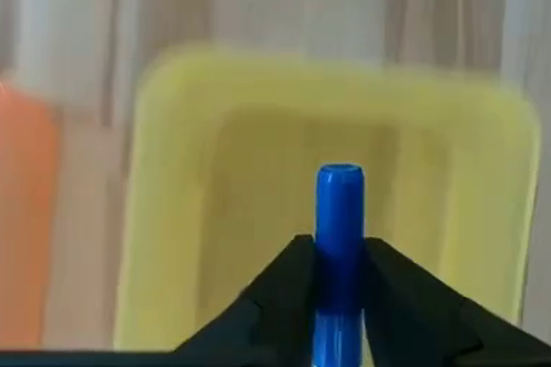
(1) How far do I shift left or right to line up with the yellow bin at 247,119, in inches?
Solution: Left: 1.4 in.
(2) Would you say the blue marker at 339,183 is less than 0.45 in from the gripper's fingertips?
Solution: No.
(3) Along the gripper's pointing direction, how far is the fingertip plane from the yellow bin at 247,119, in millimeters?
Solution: Around 109 mm.
